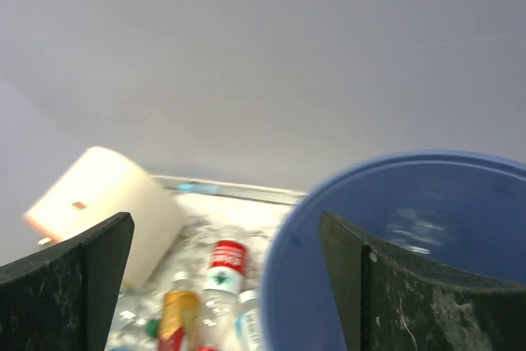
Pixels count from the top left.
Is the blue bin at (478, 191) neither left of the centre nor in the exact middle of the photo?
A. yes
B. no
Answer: A
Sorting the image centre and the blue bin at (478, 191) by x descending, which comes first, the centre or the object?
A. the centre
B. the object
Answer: B
